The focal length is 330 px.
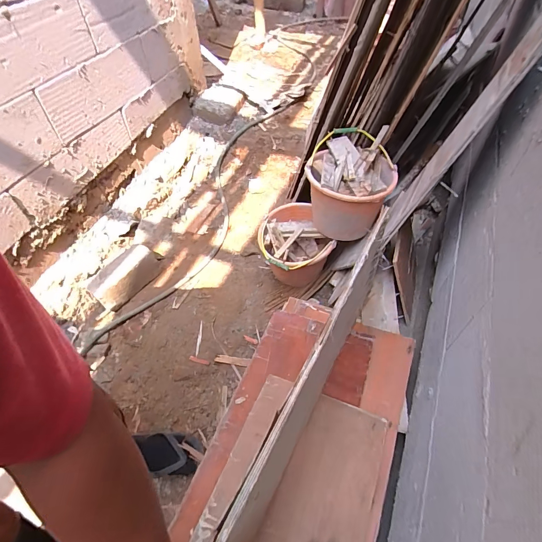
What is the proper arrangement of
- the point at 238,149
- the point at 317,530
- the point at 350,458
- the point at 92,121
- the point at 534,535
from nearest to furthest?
1. the point at 534,535
2. the point at 317,530
3. the point at 350,458
4. the point at 92,121
5. the point at 238,149

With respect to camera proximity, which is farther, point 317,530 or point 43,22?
point 43,22

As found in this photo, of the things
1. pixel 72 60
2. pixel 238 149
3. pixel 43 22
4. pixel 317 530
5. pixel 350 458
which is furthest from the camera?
pixel 238 149

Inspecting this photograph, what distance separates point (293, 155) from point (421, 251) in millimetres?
977

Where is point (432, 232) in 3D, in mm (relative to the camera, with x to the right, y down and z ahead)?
(743, -179, 1501)

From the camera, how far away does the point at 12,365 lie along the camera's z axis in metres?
0.190

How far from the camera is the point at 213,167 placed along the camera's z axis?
81.48 inches

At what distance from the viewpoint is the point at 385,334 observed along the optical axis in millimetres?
947

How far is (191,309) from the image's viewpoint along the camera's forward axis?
1.378m

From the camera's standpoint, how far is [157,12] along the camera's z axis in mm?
1735

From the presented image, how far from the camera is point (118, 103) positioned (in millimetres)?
1572

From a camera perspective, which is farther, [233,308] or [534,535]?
[233,308]

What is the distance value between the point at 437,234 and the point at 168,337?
126.7cm

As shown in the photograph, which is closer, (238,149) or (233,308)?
(233,308)

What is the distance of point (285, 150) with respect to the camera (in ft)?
6.700

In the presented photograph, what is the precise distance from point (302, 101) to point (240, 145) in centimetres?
60.7

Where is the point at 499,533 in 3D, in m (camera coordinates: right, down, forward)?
(0.213, 0.245, 0.305)

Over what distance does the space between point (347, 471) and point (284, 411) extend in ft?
1.088

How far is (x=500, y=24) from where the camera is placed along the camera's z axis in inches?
49.20

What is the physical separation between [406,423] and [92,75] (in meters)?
1.718

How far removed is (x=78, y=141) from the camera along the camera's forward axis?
1.381 metres

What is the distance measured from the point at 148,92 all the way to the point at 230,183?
2.084 feet

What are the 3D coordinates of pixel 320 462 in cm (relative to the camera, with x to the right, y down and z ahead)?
(11.0, 42.1, 71.8)
